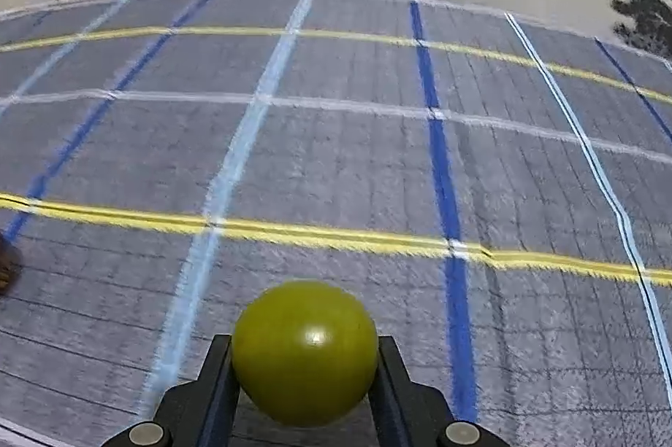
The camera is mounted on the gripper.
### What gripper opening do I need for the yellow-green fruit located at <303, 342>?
The yellow-green fruit located at <303, 342>: about 3.4 cm.

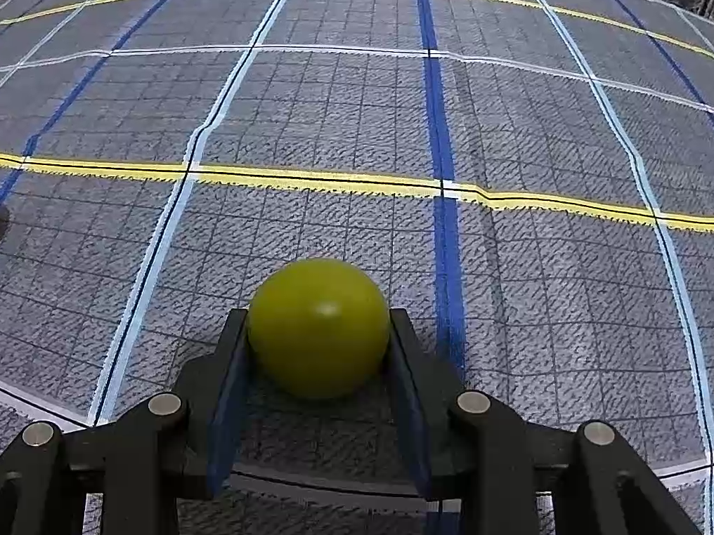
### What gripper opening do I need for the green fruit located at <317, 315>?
The green fruit located at <317, 315>: about 3.4 cm.

